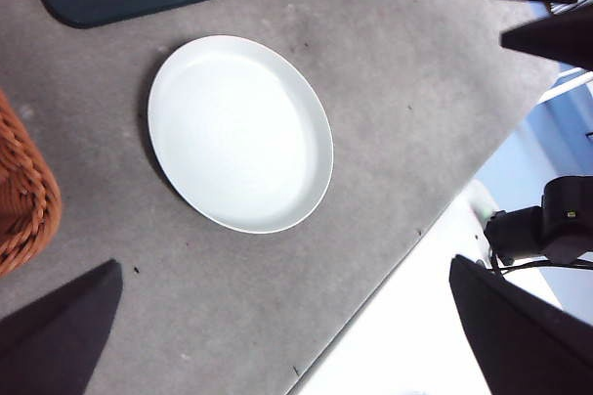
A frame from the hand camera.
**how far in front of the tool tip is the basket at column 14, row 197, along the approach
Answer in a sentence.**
The forward distance from the fingertips along the gripper's axis to the basket is 12.5 centimeters.

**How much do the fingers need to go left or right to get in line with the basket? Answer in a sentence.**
Taken left-right from the claw, the basket is located 15.6 centimeters to the left.

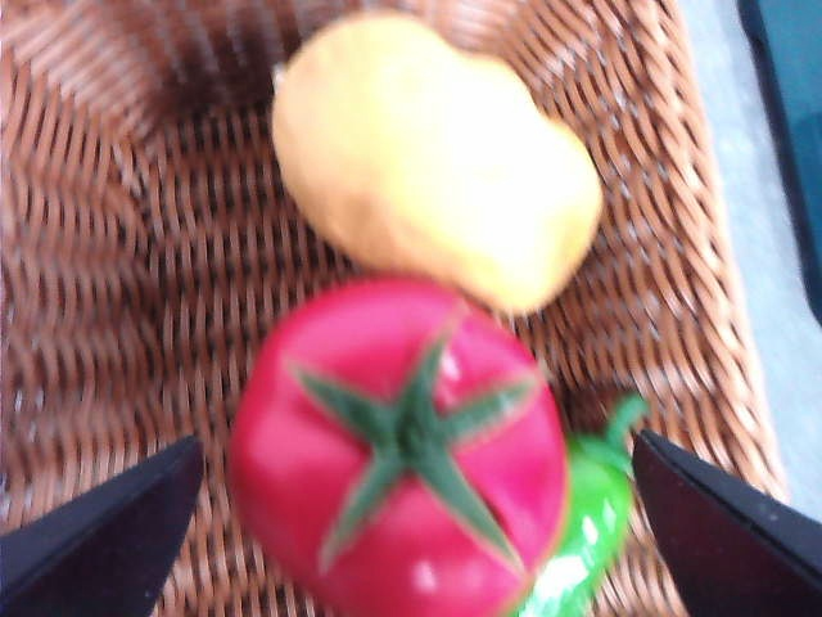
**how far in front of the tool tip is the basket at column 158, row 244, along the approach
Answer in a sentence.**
The forward distance from the fingertips along the gripper's axis to the basket is 7.8 centimeters.

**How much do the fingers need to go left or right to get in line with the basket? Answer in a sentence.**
Taken left-right from the claw, the basket is located 8.5 centimeters to the left.

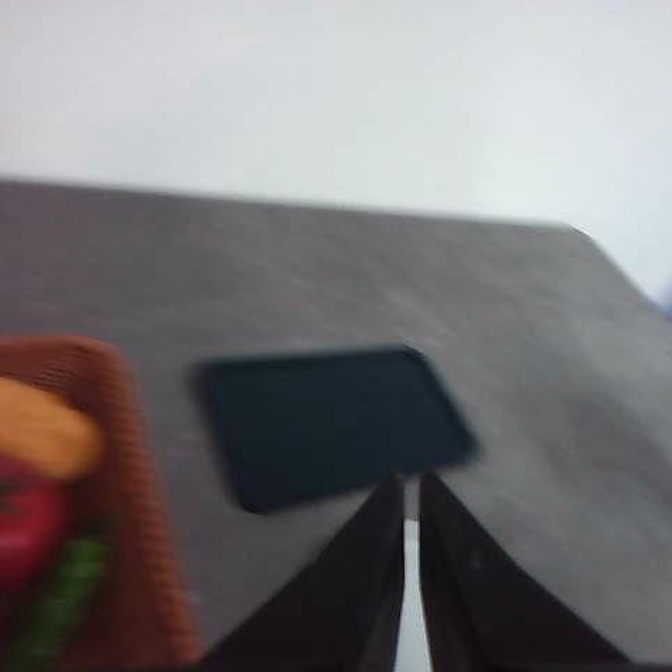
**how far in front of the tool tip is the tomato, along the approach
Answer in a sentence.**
The forward distance from the fingertips along the gripper's axis to the tomato is 20.0 centimeters.

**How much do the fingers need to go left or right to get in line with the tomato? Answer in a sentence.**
Taken left-right from the claw, the tomato is located 23.1 centimeters to the left.

